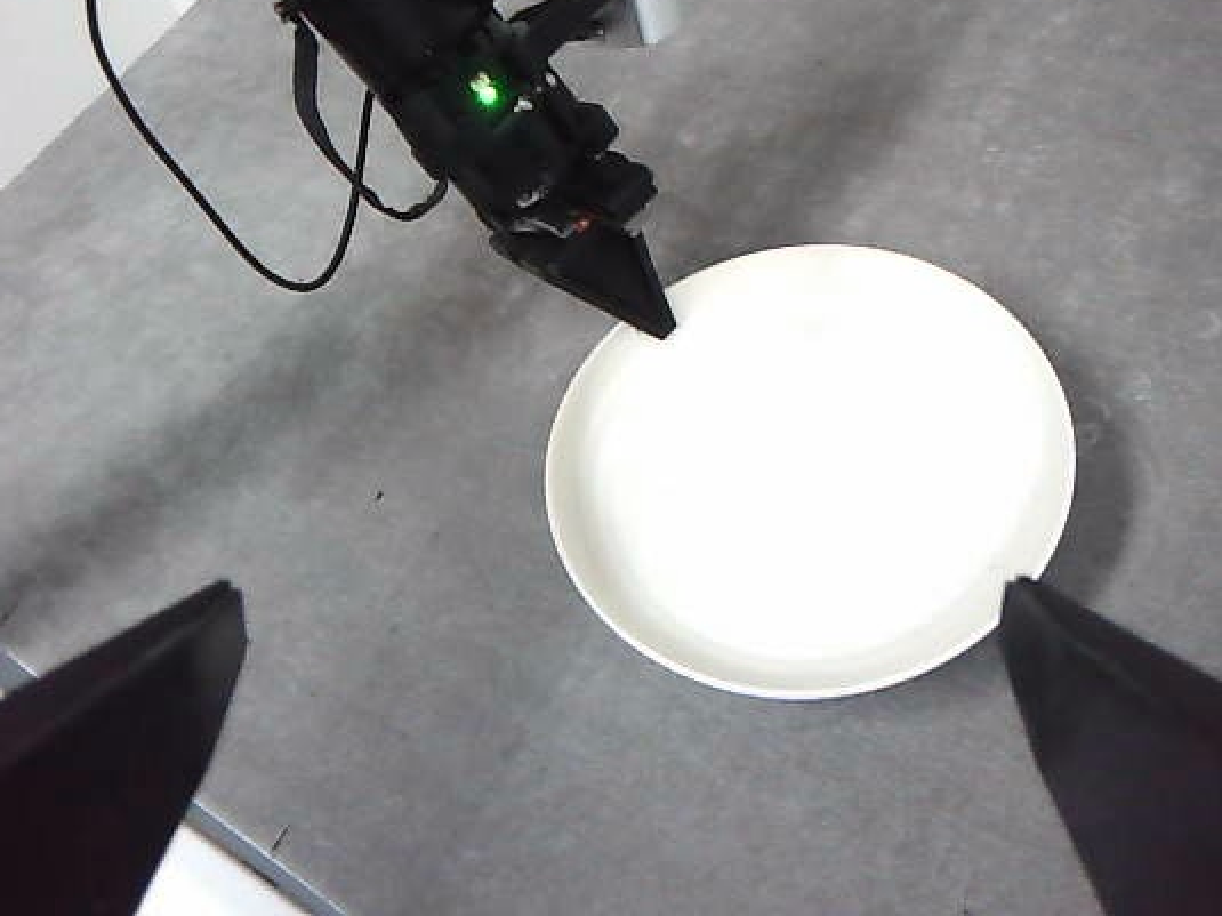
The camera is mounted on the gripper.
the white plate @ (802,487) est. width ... 21.3cm
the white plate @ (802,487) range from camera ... 43.9cm
